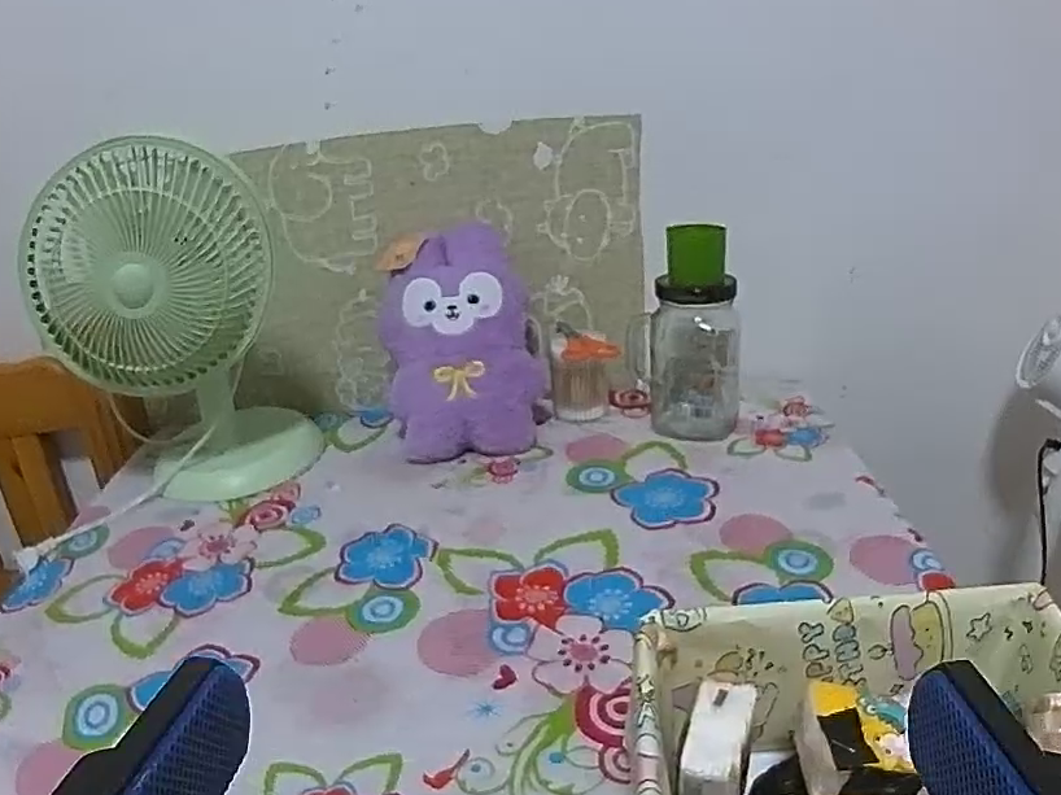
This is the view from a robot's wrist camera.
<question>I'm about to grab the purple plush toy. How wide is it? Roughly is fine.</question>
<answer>Around 12 cm across.</answer>
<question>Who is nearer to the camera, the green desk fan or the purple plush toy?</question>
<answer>That would be the green desk fan.</answer>
